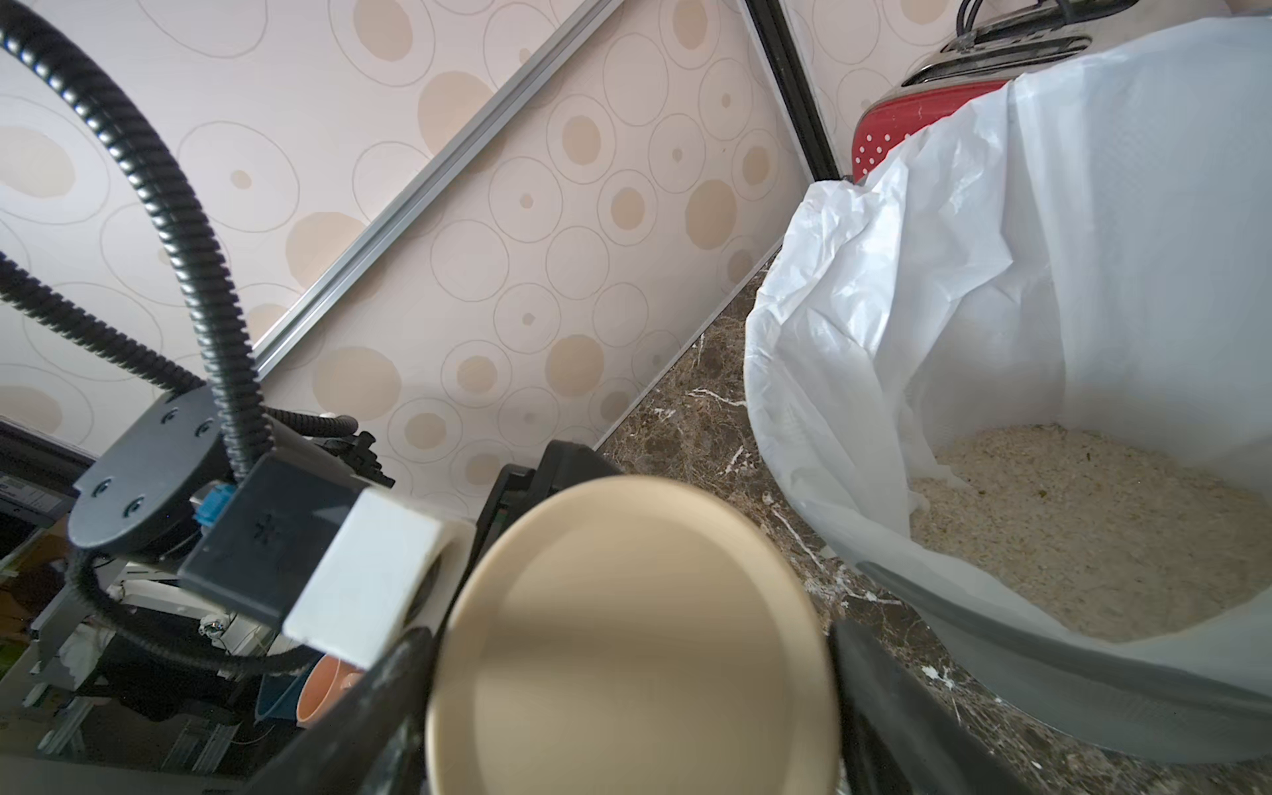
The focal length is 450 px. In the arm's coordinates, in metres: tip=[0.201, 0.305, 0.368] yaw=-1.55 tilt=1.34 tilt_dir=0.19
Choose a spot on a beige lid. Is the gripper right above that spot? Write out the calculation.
Beige lid: at (633, 666)
Where the gripper would land: (636, 648)
Error right in the picture ~ 0.003 m
Error up in the picture ~ -0.005 m
Picture right, in the arm's axes = (cos(yaw), sin(yaw)) = (cos(-1.55), sin(-1.55)) = (0.021, -1.000)
Picture up, in the arm's axes = (-sin(yaw), cos(yaw)) = (1.000, 0.021)
Move = error right * picture right + error up * picture up = 0.003 * (0.021, -1.000) + (-0.005) * (1.000, 0.021) = (-0.005, -0.003) m
Target = tip + move = (0.201, 0.305) + (-0.005, -0.003) = (0.196, 0.302) m
Length of the move = sqrt((-0.005)**2 + (-0.003)**2) = 0.006 m
Lined up (within 0.02 m)? 0.006 < 0.02, so yes
